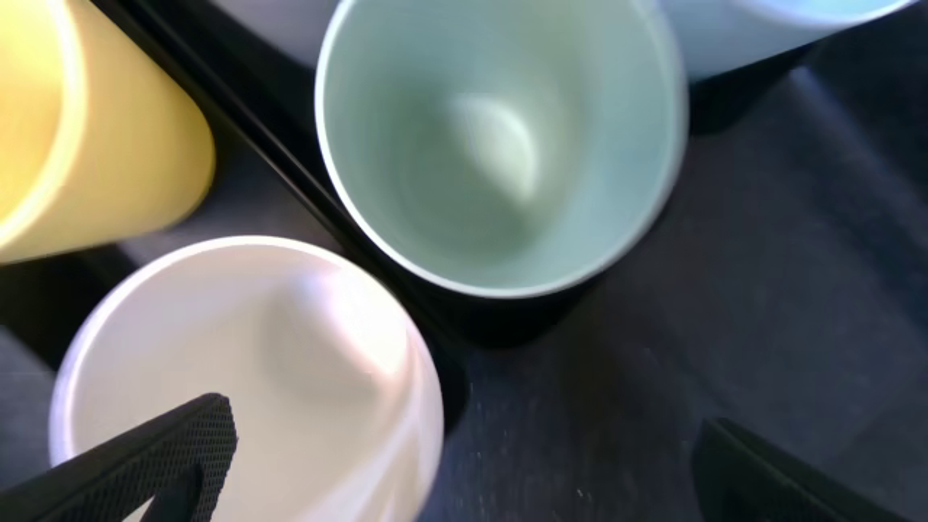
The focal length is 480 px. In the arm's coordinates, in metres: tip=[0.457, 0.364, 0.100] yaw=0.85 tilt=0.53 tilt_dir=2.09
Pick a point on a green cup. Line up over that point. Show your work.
Green cup: pixel (500, 145)
Spot straight below the gripper: (440, 319)
Gap right in the image ≈ 0.023 m
Gap up in the image ≈ 0.065 m
Image right, in the arm's axes = (cos(yaw), sin(yaw)) = (cos(0.85), sin(0.85)) = (0.660, 0.751)
Image up, in the arm's axes = (-sin(yaw), cos(yaw)) = (-0.751, 0.660)
Move = gap right × image right + gap up × image up = 0.023 × (0.660, 0.751) + 0.065 × (-0.751, 0.660) = (-0.034, 0.060) m
New position = tip + move = (0.457, 0.364) + (-0.034, 0.060) = (0.423, 0.424) m
Distance to move = √((-0.034)² + 0.060²) = 0.069 m
Lined up already (within 0.02 m)? 0.069 ≥ 0.02, so no
